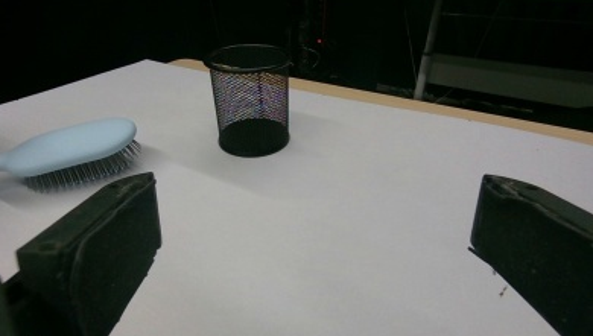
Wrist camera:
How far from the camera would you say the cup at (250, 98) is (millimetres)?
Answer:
roughly 318 mm
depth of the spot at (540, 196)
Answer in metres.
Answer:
roughly 0.076 m
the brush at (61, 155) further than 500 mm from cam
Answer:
no
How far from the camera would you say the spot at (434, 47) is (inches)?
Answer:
roughly 61.2 in
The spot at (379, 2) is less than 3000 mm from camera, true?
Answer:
yes
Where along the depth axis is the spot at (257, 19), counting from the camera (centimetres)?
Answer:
roughly 176.7 cm
